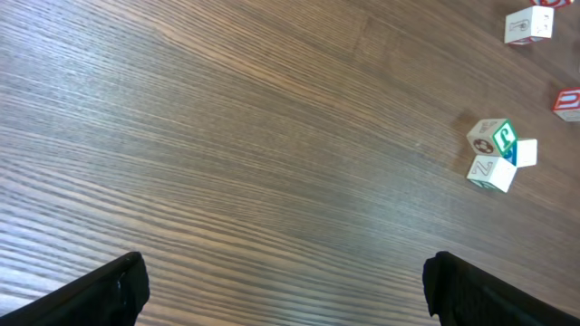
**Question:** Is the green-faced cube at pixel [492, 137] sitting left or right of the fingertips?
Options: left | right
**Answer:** right

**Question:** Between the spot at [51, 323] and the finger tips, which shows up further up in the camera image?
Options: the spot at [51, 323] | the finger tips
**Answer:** the finger tips

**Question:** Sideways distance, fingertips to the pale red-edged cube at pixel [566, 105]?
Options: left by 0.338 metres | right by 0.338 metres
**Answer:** right by 0.338 metres

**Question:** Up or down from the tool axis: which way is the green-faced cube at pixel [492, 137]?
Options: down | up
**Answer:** down

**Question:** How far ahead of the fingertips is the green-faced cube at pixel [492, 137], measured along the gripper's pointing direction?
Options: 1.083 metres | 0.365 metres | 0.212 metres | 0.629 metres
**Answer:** 0.212 metres

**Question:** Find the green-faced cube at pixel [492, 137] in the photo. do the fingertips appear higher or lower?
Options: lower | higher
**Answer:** lower

